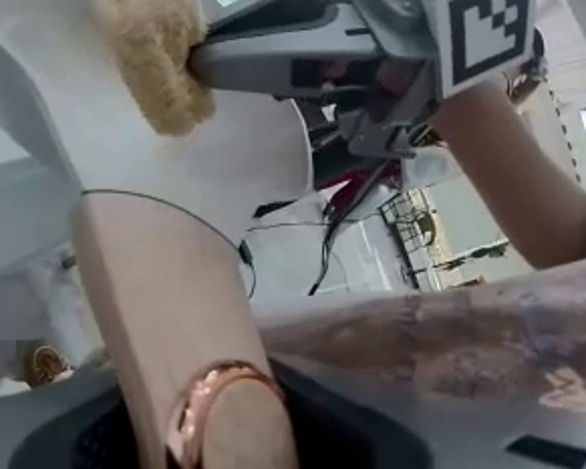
Which of these two is further from the camera: point [31, 292], point [446, 93]?
I'd go with point [31, 292].
am i right that point [139, 65] is further from camera than point [284, 131]
no
Depth estimate for point [198, 41], please.
Close to 13.9 cm.
If I'm looking through this camera, how far away is point [67, 319]?
Roughly 74.8 cm from the viewpoint.
